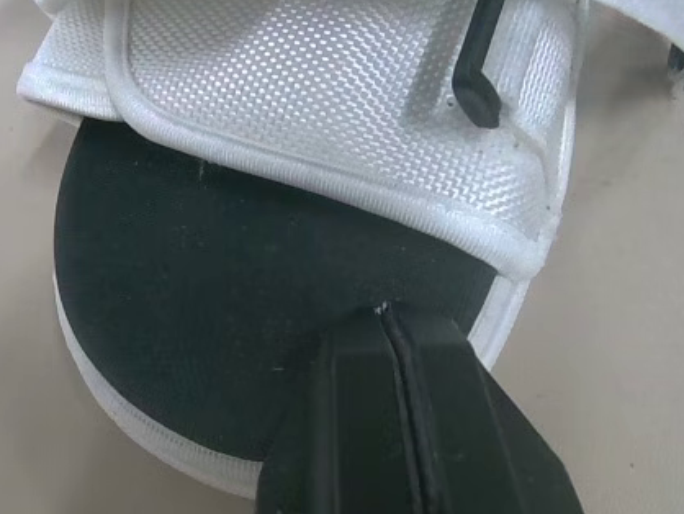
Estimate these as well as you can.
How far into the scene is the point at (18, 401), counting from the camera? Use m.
0.122 m
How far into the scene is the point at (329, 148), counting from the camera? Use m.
0.097 m
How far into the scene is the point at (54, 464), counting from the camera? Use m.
0.112 m
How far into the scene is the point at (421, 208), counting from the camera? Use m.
0.096 m
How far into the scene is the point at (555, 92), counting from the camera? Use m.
0.104 m
